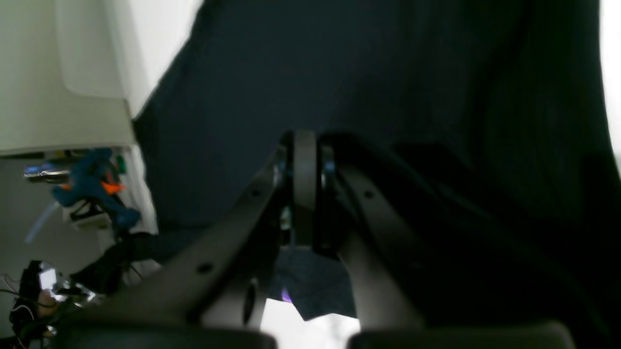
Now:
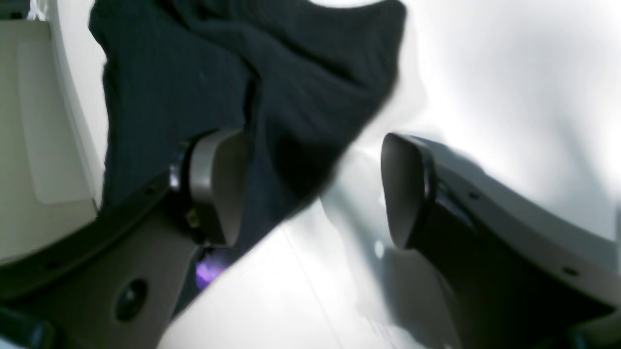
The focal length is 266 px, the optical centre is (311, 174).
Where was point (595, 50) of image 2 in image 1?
out of view
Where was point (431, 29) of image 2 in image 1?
out of view
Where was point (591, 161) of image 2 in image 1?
out of view
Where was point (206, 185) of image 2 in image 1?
moved
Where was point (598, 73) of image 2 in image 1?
out of view
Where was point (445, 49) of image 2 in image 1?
out of view
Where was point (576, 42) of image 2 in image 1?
out of view
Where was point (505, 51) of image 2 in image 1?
out of view
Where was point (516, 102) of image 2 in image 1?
out of view
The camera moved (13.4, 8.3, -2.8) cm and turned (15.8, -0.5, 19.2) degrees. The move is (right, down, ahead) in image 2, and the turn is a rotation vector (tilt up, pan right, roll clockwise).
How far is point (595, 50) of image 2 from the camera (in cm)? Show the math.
Match in image 1: out of view, so can't triangulate
Depth by eye ≈ 6.9 cm
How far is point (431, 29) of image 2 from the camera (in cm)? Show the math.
Match in image 1: out of view, so can't triangulate
Depth by eye ≈ 9.4 cm
